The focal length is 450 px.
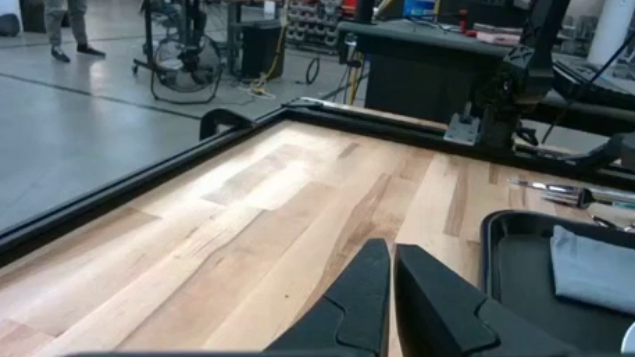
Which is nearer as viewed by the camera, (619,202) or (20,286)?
(20,286)

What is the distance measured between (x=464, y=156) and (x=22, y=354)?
2.021 ft

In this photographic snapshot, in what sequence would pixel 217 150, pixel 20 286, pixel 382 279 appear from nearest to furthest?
pixel 382 279 → pixel 20 286 → pixel 217 150

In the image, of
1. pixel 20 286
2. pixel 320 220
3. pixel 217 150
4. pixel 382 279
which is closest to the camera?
pixel 382 279

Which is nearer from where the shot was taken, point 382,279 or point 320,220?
point 382,279

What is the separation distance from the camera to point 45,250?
15.47 inches

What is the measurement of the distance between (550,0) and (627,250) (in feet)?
1.132

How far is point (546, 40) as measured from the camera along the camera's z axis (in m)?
0.612

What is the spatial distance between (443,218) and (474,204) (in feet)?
0.222

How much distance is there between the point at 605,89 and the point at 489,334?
3.720 ft

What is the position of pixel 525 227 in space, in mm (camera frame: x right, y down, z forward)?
(239, 56, 498)

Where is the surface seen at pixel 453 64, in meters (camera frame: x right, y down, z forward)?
(0.350, -0.292, 1.130)

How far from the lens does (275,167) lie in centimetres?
60.4

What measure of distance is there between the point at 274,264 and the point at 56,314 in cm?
16.4

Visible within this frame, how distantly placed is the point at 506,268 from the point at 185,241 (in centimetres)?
31.1

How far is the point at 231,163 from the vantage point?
0.605m

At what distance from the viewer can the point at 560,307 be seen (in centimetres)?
38.2

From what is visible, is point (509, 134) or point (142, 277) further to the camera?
point (509, 134)

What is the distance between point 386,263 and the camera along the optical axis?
0.091 metres

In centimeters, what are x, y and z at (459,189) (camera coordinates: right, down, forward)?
(18.9, 1.5, 58.6)

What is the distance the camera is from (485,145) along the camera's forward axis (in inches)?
29.01

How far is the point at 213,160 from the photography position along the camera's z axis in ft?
1.980

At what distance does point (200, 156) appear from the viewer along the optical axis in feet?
1.963
